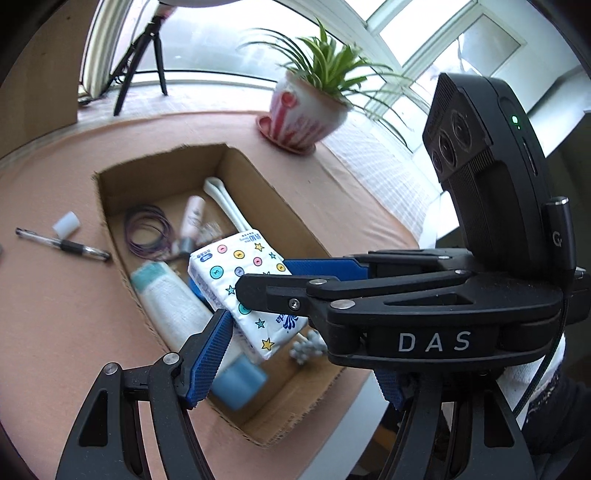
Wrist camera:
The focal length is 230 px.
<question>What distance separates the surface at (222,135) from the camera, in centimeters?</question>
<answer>34.6 cm.</answer>
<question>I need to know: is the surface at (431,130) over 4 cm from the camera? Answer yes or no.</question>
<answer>Yes.</answer>
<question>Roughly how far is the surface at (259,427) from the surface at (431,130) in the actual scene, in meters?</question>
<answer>0.222 m.</answer>
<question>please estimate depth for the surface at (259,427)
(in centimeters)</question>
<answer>13.0 cm.</answer>
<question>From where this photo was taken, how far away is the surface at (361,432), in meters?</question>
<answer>0.193 m.</answer>
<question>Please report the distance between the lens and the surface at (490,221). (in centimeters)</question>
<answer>6.1 cm.</answer>
